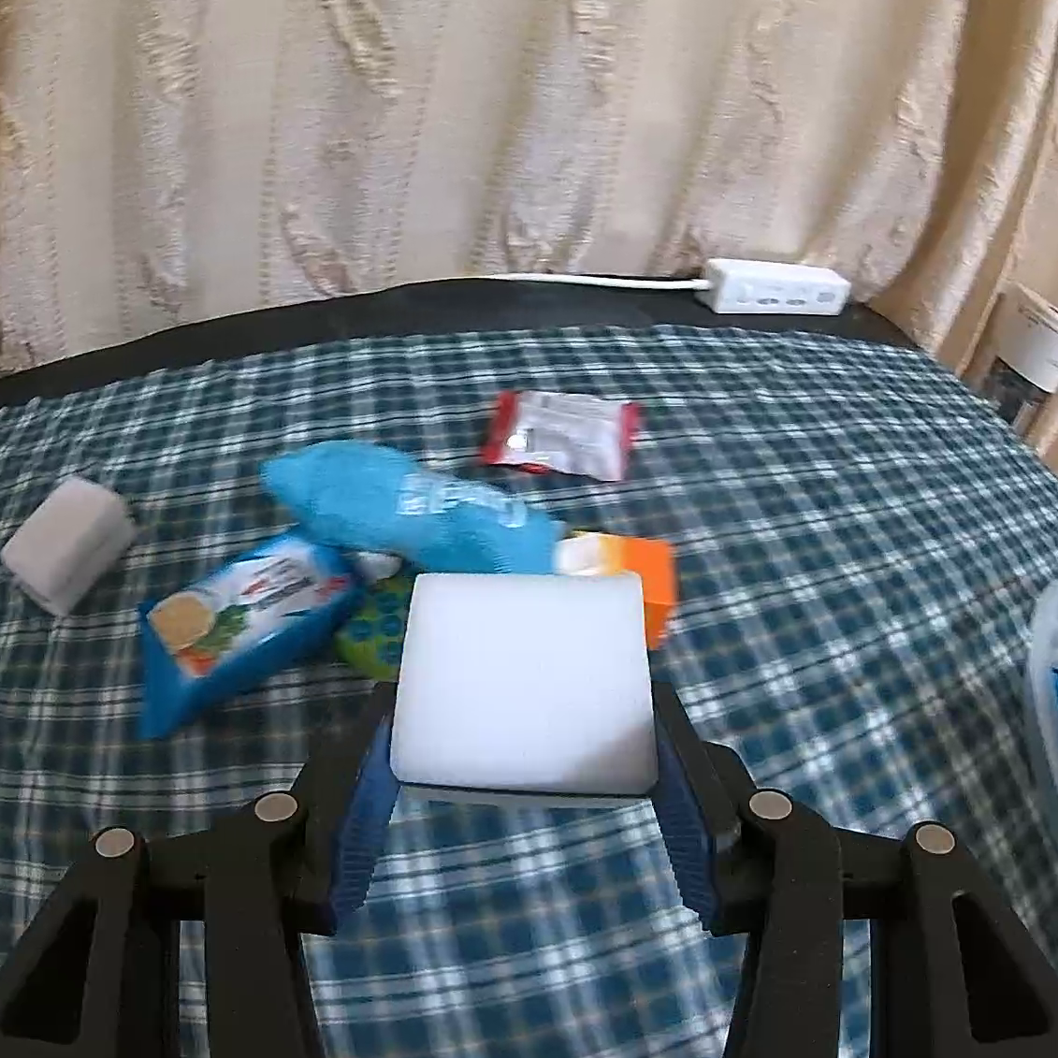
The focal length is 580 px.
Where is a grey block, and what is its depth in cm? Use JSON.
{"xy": [66, 548], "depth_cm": 19.6}
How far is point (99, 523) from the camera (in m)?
0.210
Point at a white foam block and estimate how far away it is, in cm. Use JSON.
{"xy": [525, 684], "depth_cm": 10.7}
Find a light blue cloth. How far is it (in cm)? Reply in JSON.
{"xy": [413, 511], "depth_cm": 18.9}
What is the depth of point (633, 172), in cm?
39.1
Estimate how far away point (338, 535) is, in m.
0.192
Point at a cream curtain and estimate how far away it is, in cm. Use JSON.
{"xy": [431, 94], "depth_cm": 30.1}
